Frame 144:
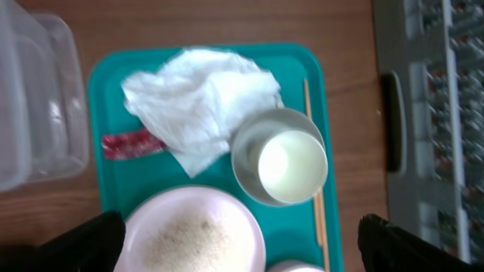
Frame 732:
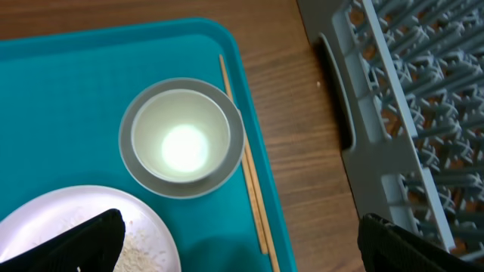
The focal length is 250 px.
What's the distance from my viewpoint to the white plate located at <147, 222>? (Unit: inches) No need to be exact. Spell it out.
ten inches
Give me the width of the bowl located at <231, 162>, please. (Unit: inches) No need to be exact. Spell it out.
five inches
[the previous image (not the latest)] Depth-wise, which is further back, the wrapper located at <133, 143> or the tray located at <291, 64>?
the tray
